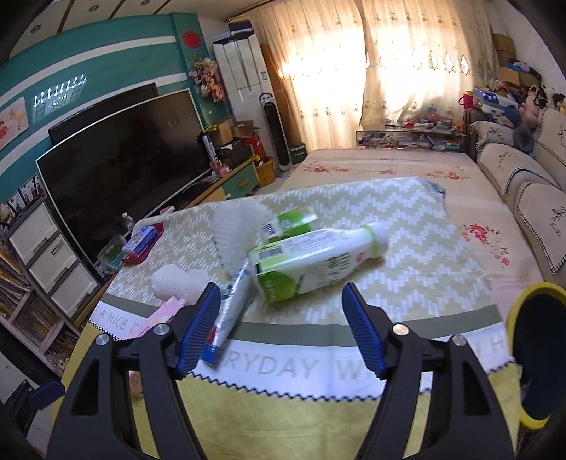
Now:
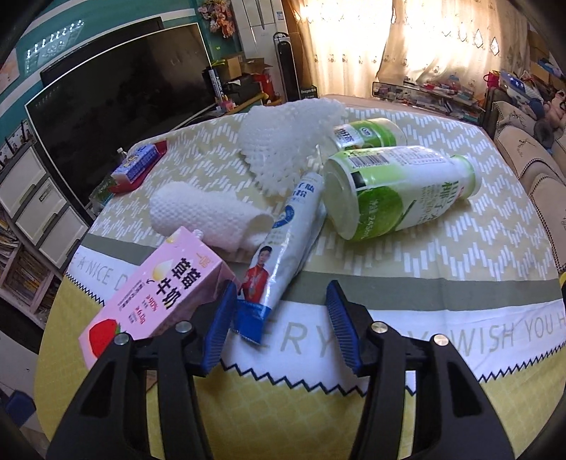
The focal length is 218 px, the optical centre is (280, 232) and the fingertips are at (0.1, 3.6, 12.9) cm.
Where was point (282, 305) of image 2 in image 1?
[227, 341]
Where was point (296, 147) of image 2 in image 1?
[244, 237]
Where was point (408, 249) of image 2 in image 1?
[312, 305]
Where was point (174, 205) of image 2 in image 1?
[165, 283]
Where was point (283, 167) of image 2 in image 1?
[235, 253]
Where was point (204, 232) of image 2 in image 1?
[184, 300]
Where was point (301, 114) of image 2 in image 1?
[246, 213]
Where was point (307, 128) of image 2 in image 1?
[249, 224]
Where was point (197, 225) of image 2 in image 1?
[180, 295]
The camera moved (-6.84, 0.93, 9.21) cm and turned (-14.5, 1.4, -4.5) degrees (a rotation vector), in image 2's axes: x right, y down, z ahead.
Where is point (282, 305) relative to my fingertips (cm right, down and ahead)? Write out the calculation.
Same point in image 1: (227, 341)
Lens distortion: too large to triangulate
Depth by eye ≈ 13.2 cm
Right of the camera ≈ 0.1 cm
Down from the camera ≈ 4.6 cm
Offset = (right, down, depth) - fingertips = (0.1, 4.6, 13.2) - (0.1, 3.6, 12.9) = (0.0, 1.0, 0.3) cm
Between the fingers? yes
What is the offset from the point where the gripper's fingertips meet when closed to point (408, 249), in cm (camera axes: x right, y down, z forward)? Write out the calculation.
Same point in image 1: (312, 305)
Lens distortion: too large to triangulate
Depth by eye ≈ 13.8 cm
Right of the camera ≈ 9.2 cm
Down from the camera ≈ 1.3 cm
Offset = (right, down, depth) - fingertips = (9.2, 1.3, 13.8) - (0.1, 3.6, 12.9) = (9.1, -2.3, 0.9) cm
Between the fingers? no
